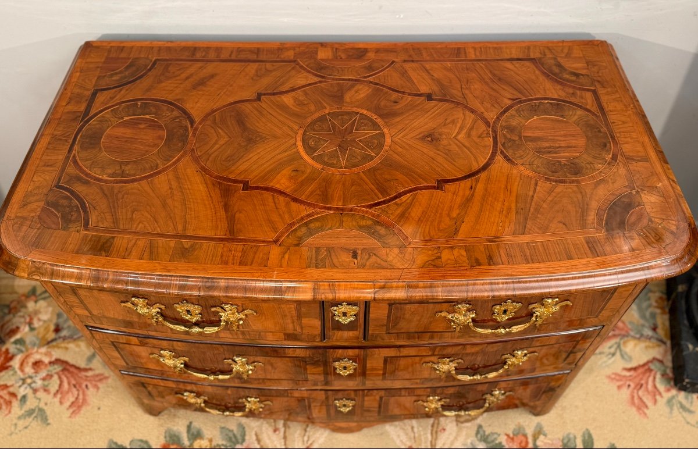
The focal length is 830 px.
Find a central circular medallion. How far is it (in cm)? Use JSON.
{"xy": [342, 139], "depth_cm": 158.7}
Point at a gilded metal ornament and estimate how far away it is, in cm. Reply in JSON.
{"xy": [468, 316], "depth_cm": 150.2}
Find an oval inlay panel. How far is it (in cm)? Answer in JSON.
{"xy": [133, 138], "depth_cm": 159.2}
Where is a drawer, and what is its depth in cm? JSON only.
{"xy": [342, 363], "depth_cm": 166.3}
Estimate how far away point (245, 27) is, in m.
1.793
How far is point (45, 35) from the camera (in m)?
1.795
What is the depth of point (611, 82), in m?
1.674
